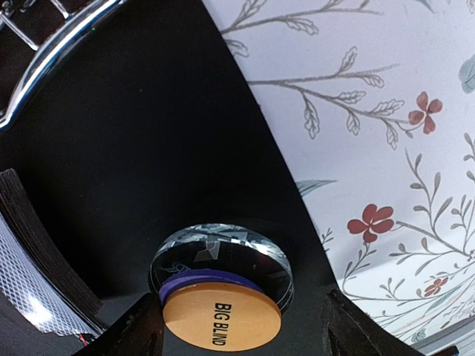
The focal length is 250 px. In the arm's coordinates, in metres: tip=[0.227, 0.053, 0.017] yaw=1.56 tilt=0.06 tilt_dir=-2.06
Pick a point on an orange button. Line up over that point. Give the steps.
Orange button: at (220, 317)
Where the gripper would land: (242, 305)
Offset right in the picture ≈ -0.008 m
Offset up in the picture ≈ 0.005 m, after correcting for the viewing angle (in raw pixels, the point is below the landing spot)
Picture right, in the arm's axes = (cos(yaw), sin(yaw)) = (cos(1.56), sin(1.56)) = (0.011, 1.000)
Picture up, in the arm's axes = (-sin(yaw), cos(yaw)) = (-1.000, 0.011)
Move = offset right * picture right + offset up * picture up = -0.008 * (0.011, 1.000) + 0.005 * (-1.000, 0.011) = (-0.005, -0.008) m
New position = tip + move = (0.227, 0.053) + (-0.005, -0.008) = (0.222, 0.045) m
Length of the move = sqrt((-0.005)^2 + (-0.008)^2) = 0.009 m
Lined up to begin with (within 0.02 m)? 0.009 < 0.02, so yes
